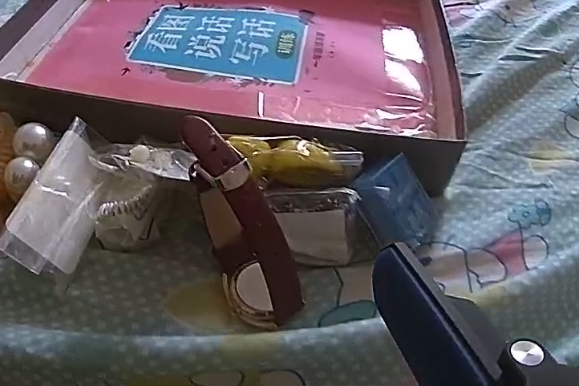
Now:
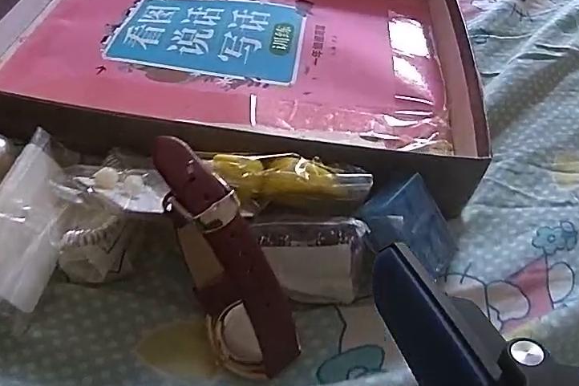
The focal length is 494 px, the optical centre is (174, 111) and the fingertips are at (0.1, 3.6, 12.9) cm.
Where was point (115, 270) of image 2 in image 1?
[144, 237]
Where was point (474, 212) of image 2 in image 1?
[456, 191]
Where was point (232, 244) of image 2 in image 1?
[247, 203]
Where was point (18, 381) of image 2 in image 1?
[60, 331]
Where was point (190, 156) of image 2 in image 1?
[212, 131]
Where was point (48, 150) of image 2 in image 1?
[84, 136]
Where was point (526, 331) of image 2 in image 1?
[500, 290]
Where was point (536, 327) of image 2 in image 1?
[509, 285]
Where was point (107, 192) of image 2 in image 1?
[141, 164]
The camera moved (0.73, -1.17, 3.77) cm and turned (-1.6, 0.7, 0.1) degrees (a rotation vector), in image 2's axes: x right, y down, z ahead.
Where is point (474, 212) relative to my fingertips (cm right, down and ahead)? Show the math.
Same point in image 1: (456, 191)
Lens distortion: too large to triangulate
Estimated depth ~ 20.8 cm
Right of the camera ~ 14.8 cm
Down from the camera ~ 5.0 cm
Offset = (right, down, depth) - fingertips = (14.8, 5.0, 20.8) - (0.1, 3.6, 12.9) = (14.7, 1.4, 7.9) cm
If I closed now, would that point be between the fingertips? no
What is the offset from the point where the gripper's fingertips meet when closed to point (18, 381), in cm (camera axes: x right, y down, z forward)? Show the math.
Same point in image 1: (60, 331)
Lens distortion: too large to triangulate
Estimated depth ~ 15.8 cm
Right of the camera ~ -5.9 cm
Down from the camera ~ 10.1 cm
Offset = (right, down, depth) - fingertips = (-5.9, 10.1, 15.8) - (0.1, 3.6, 12.9) = (-6.0, 6.5, 2.9) cm
If I closed now, would that point be between the fingertips? no
